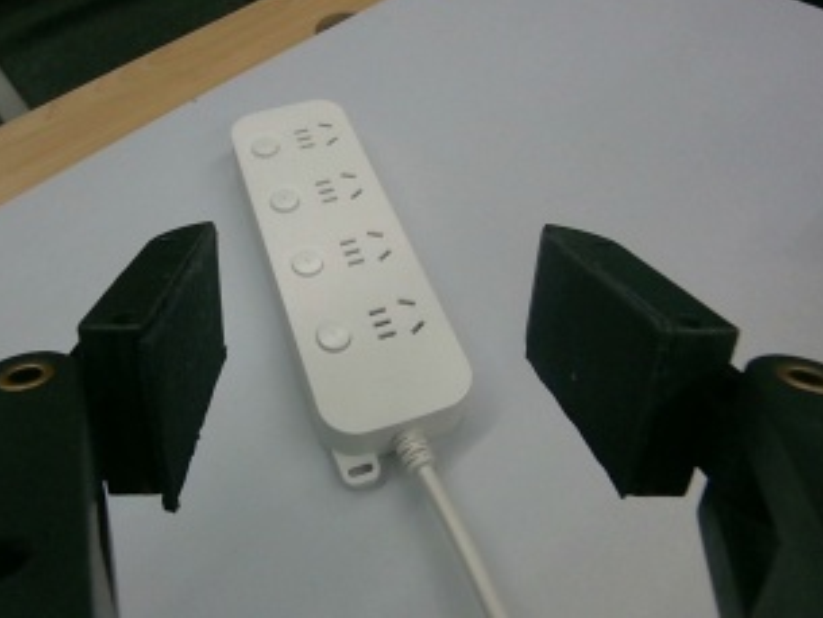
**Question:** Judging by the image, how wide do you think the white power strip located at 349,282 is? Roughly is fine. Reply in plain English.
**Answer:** The white power strip located at 349,282 measures 7 cm across.

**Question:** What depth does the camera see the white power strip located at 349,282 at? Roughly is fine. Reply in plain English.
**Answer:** The estimated depth of the white power strip located at 349,282 from the camera is 27 cm.

